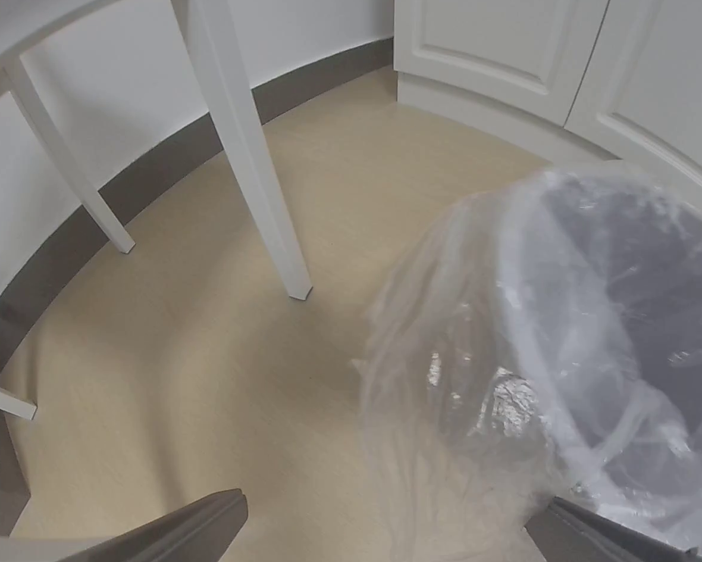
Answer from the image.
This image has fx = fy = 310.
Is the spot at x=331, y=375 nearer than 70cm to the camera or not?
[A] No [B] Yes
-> [B]
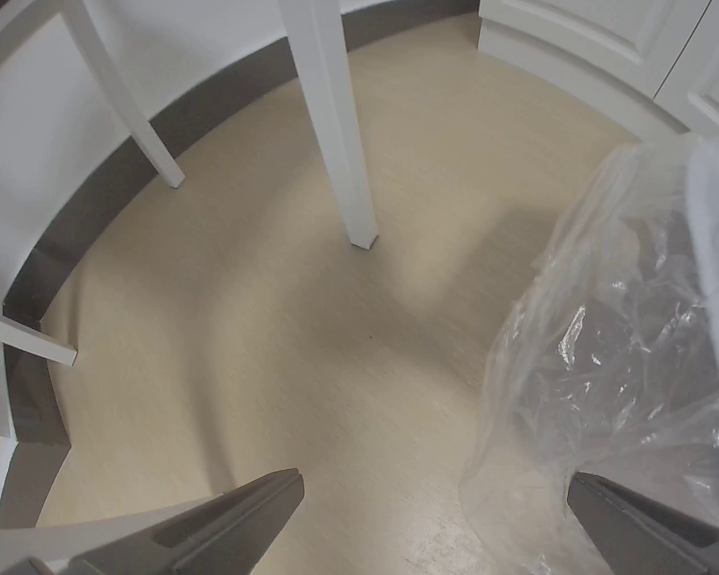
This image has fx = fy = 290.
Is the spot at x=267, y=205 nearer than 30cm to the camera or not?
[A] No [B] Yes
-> [A]
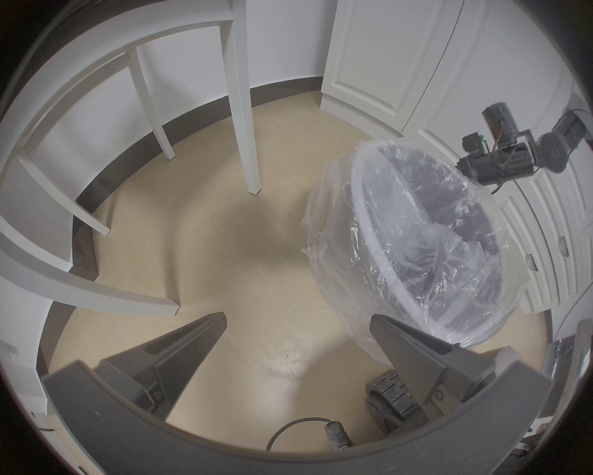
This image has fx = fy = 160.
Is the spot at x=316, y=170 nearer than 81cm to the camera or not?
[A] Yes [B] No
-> [A]
